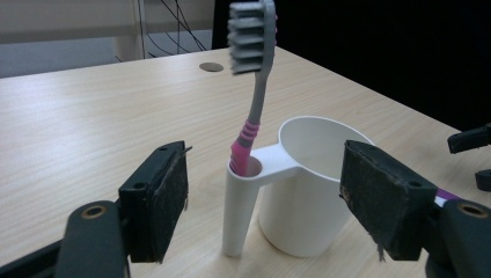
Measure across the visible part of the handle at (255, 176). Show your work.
Actual size ≈ 6.6 cm
Edge pixels: (223, 223), (278, 144)
Apparent size = √((278 − 223)² + (223 − 144)²) = 96 px
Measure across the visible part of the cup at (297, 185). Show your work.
Actual size ≈ 11.5 cm
Edge pixels: (293, 255), (302, 117)
Apparent size = √((302 − 293)² + (255 − 117)²) = 138 px
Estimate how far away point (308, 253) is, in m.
0.206
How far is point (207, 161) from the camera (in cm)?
28.9
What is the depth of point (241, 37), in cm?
9.6
